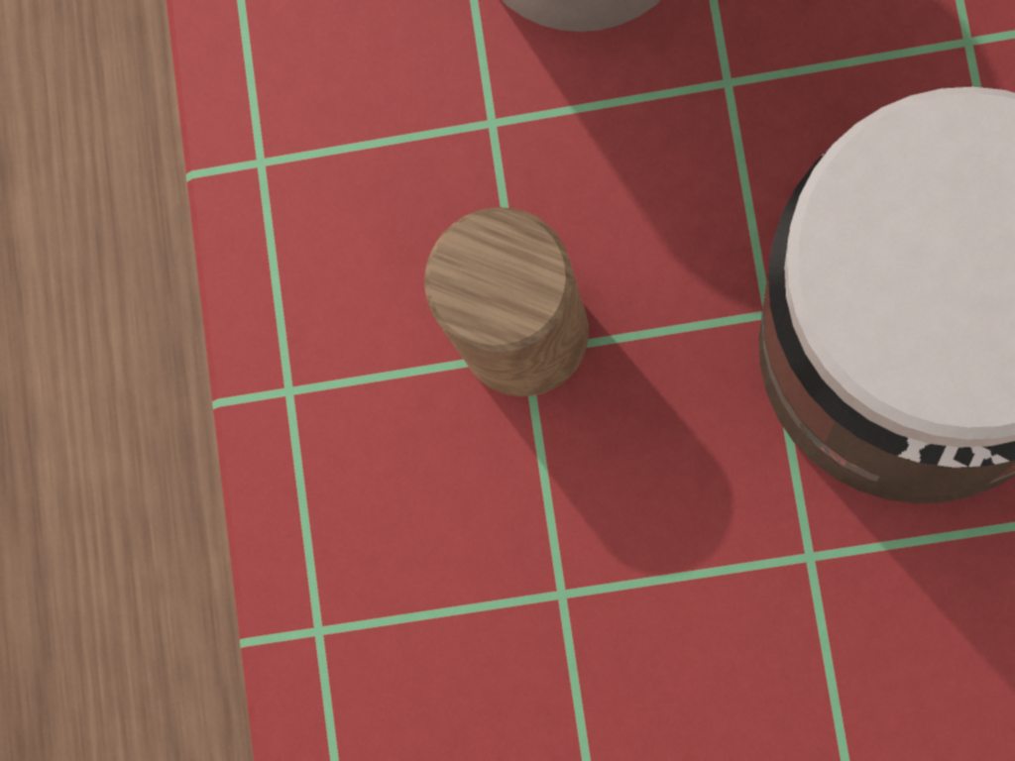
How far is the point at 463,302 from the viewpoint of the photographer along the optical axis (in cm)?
40.0

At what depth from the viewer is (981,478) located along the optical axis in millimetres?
394

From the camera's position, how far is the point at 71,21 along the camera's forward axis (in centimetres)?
133.8

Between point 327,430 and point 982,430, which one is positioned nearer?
point 982,430

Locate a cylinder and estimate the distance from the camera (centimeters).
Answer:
[508, 300], 39.9 centimeters

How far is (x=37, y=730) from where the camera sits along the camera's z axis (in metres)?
1.253

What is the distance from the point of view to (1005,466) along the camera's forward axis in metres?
0.378

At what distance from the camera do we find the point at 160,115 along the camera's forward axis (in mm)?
1319

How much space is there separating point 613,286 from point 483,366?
5.4 cm

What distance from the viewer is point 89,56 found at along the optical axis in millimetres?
1332

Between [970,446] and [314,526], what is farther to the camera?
[314,526]

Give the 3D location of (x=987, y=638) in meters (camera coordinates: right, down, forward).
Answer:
(0.112, 0.060, 0.436)

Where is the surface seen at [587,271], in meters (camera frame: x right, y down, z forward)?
(0.020, -0.027, 0.461)

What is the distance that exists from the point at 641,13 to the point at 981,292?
0.487 feet

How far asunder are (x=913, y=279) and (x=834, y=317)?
0.017m

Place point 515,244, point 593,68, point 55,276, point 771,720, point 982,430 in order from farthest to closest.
point 55,276 → point 593,68 → point 771,720 → point 515,244 → point 982,430

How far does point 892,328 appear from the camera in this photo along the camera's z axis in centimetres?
35.6

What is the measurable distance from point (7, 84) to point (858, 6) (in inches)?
38.77
